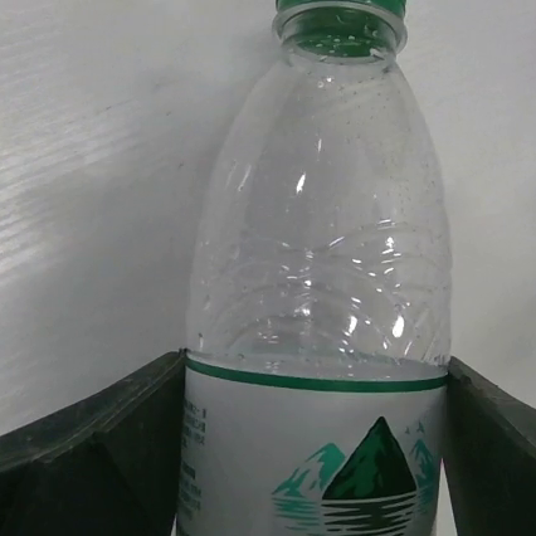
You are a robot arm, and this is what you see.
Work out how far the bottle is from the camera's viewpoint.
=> about 10.6 centimeters
